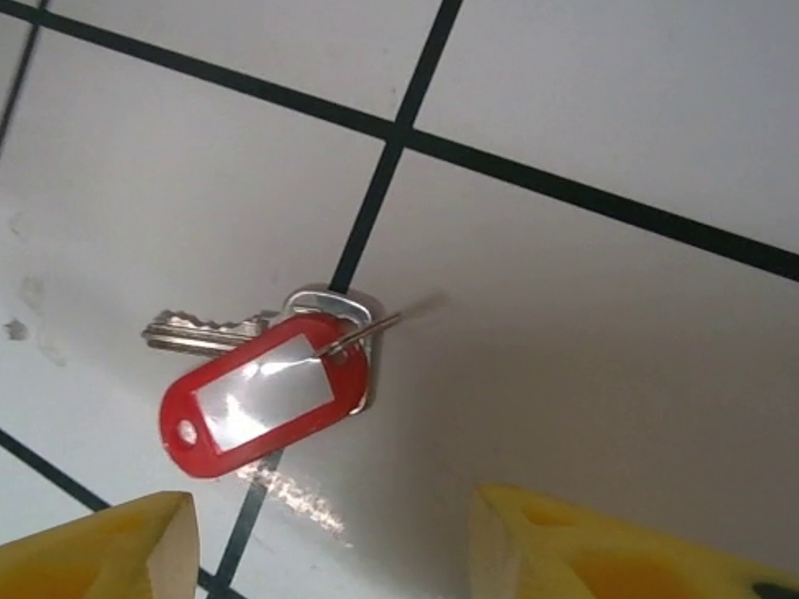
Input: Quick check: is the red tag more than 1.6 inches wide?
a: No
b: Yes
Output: a
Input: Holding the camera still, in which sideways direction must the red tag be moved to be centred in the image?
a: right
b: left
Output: a
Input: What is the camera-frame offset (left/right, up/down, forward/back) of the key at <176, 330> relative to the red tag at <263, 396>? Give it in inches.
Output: Left 0.8 inches, up 0.5 inches, forward 0.4 inches.
